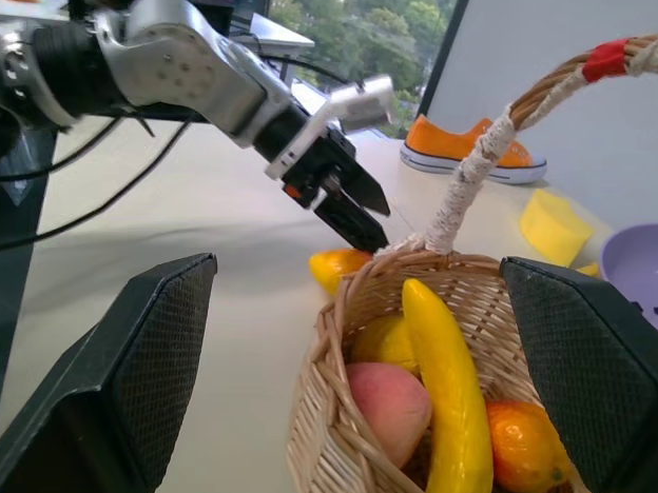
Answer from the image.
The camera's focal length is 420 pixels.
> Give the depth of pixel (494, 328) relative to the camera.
roughly 309mm
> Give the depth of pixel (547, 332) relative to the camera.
roughly 83mm
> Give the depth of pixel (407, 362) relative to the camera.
roughly 272mm
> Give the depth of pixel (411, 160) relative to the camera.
roughly 665mm
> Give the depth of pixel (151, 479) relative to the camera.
roughly 65mm
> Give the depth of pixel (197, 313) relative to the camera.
roughly 89mm
